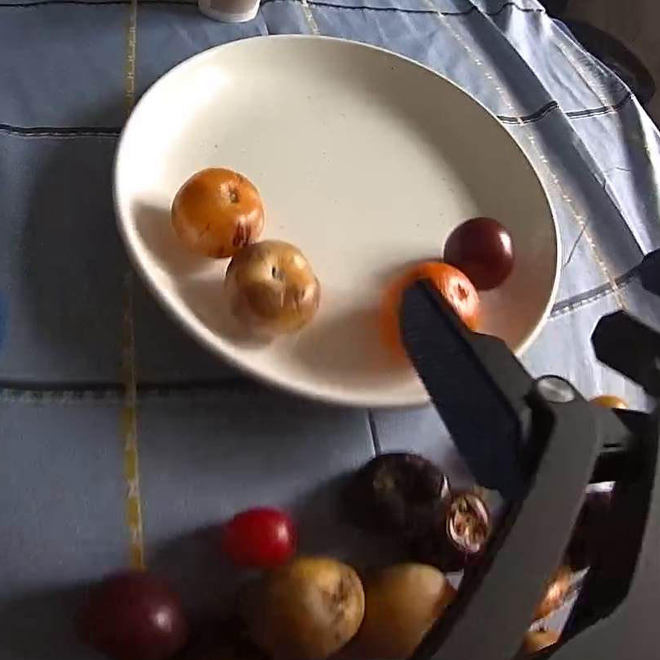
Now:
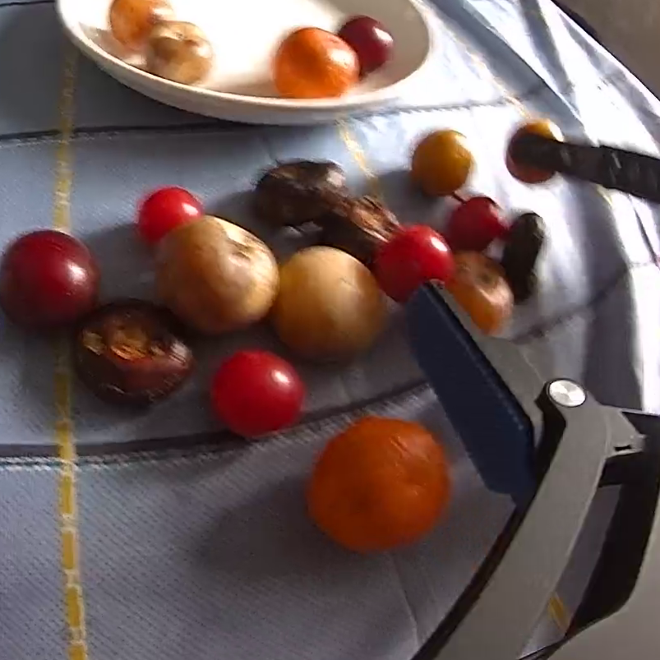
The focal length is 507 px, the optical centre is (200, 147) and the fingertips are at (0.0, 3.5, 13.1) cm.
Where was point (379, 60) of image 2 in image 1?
[501, 278]
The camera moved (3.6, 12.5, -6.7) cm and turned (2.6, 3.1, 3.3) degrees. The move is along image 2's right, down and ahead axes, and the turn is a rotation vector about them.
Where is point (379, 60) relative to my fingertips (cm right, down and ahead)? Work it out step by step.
Same point in image 1: (501, 278)
Lens distortion: too large to triangulate
Depth ≈ 29.8 cm
Right of the camera ≈ 11.1 cm
Down from the camera ≈ -5.4 cm
Offset = (right, down, depth) - fingertips = (11.1, -5.4, 29.8) - (0.0, 3.5, 13.1) = (11.1, -8.9, 16.7) cm
Would closing now pinch that exact spot? no
